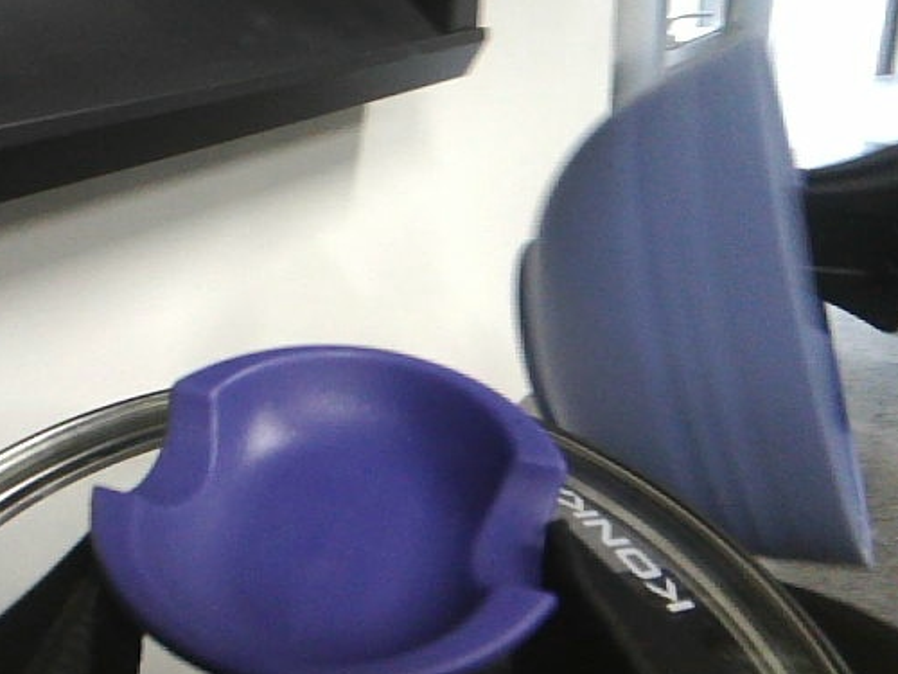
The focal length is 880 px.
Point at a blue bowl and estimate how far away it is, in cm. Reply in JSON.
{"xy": [329, 536], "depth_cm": 11.3}
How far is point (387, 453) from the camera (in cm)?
12.3
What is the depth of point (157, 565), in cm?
9.9
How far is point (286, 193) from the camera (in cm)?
45.7
